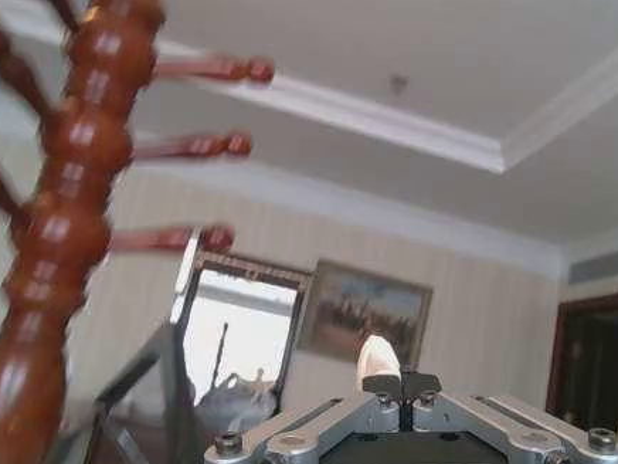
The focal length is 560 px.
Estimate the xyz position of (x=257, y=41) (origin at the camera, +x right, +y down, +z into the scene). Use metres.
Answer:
(-0.223, -0.844, 2.558)

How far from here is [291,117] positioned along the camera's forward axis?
293.0 cm

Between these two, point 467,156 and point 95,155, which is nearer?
point 95,155

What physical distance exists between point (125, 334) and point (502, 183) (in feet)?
7.886

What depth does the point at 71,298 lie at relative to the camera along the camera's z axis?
53.9 centimetres

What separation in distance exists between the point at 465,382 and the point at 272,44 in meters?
2.482

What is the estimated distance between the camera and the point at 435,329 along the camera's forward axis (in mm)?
3722

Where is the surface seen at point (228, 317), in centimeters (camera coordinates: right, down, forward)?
(-48.7, 53.0, 351.2)

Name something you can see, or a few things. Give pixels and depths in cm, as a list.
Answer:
- turned red-brown coat stand [54,234]: 52.8 cm

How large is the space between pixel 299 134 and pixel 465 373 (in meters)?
1.953

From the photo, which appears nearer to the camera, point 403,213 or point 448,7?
point 448,7

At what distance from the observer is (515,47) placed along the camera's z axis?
6.945 ft

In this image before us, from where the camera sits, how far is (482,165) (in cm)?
292.0

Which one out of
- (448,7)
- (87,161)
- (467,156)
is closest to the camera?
(87,161)

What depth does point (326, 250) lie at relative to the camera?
3.749 meters

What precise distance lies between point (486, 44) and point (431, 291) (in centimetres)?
199.5

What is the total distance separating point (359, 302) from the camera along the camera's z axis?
12.087 feet

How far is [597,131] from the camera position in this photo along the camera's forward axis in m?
2.316
